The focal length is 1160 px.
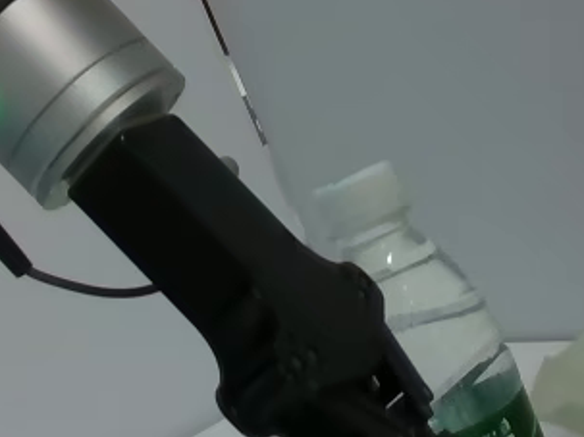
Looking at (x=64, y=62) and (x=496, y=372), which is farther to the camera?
(x=496, y=372)

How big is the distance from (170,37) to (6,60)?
0.597 metres

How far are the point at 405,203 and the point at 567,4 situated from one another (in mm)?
264

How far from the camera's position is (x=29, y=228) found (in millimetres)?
860

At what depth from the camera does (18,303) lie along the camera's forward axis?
2.793 feet

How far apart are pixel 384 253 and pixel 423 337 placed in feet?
0.107

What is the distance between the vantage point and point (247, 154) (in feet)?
3.108

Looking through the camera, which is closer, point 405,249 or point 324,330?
point 324,330

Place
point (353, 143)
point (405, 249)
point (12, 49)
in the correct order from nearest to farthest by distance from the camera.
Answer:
point (12, 49)
point (405, 249)
point (353, 143)

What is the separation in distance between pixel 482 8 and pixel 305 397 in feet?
1.332

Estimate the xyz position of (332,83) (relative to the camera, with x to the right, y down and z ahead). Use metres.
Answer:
(0.029, -0.097, 0.842)

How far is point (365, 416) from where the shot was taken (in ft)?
1.135

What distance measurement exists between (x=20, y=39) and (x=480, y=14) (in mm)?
406

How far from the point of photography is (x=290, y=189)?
0.954m

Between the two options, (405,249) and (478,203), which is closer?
(405,249)

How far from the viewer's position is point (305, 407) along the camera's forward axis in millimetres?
338

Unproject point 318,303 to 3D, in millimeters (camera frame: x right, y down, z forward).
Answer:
(8, 25, 342)

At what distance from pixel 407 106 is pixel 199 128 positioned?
0.212 metres

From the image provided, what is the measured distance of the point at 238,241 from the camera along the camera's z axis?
0.338 m

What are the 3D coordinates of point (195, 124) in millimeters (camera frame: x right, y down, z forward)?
(-77, -75, 928)

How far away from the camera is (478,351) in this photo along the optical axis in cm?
41.2

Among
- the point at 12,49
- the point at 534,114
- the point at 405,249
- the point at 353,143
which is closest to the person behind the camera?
the point at 12,49

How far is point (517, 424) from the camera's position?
0.413 m
